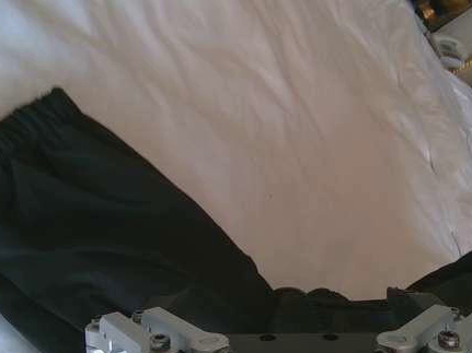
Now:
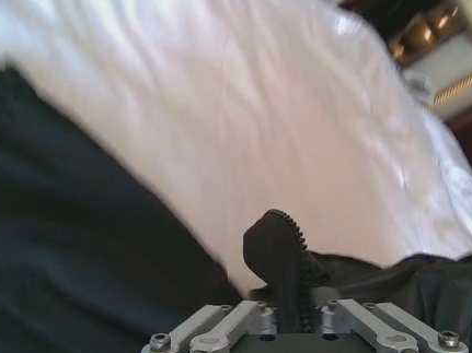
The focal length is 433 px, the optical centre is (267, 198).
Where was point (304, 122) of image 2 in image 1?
[331, 107]
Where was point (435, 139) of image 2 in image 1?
[464, 107]
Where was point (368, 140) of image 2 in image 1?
[395, 118]
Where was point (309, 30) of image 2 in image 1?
[335, 1]
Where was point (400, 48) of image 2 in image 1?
[429, 10]
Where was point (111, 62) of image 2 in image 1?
[144, 69]
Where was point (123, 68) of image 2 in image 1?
[155, 73]
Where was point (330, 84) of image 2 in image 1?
[356, 60]
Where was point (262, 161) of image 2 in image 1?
[290, 153]
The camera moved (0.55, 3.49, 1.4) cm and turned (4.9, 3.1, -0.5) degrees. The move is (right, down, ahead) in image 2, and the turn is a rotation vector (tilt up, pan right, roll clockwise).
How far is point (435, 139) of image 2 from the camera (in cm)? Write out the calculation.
Same point in image 1: (464, 107)
Lens distortion: small
With the camera's turn undone = (464, 107) rotated by (-4.9, -3.1, 0.5) degrees = (434, 148)
Disparity in y = 148 - 139 = 9 px, too small to triangulate
Estimated depth: about 184.0 cm
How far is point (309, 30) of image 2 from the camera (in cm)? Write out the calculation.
Same point in image 1: (335, 1)
Lens distortion: small
With the camera's turn undone = (335, 1) rotated by (-4.9, -3.1, 0.5) degrees = (311, 46)
Disparity in y = 46 - 30 = 16 px
Pixels from centre = 46 - 198 = -152 px
Depth = (focal length * move down - pixels from centre * move ahead) / disparity = (433 * 3.49 - (-152) * 1.4) / 16 = (1511.17 - (-212.8)) / 16 = 1723.97 / 16 = 107.7 cm
